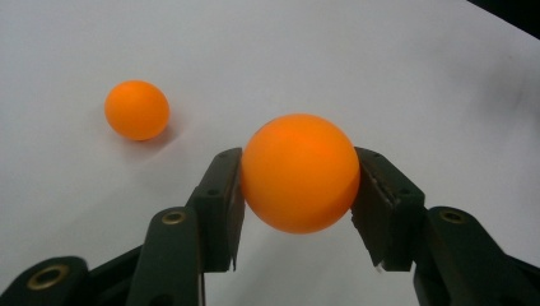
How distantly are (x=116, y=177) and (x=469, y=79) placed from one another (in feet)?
1.199

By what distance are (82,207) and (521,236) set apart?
322 mm

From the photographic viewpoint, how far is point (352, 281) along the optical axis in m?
0.176

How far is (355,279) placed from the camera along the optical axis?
0.177 metres

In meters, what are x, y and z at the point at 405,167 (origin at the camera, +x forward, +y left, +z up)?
(0.230, -0.113, -0.012)

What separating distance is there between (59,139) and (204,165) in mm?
99

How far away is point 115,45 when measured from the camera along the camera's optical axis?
0.238 meters

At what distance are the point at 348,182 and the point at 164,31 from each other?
0.252 meters

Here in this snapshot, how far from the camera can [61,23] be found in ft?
0.779

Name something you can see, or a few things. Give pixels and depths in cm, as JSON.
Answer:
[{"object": "ball", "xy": [299, 172], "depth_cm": 6.7}]

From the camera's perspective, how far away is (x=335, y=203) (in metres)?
0.071

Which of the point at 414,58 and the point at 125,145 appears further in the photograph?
the point at 414,58

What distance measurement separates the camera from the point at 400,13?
0.357 m

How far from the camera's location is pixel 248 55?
0.263 m

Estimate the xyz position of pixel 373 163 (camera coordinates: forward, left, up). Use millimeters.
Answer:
(83, -31, -3)

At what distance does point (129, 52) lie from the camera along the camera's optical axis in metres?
0.237

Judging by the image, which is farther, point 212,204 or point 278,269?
point 278,269
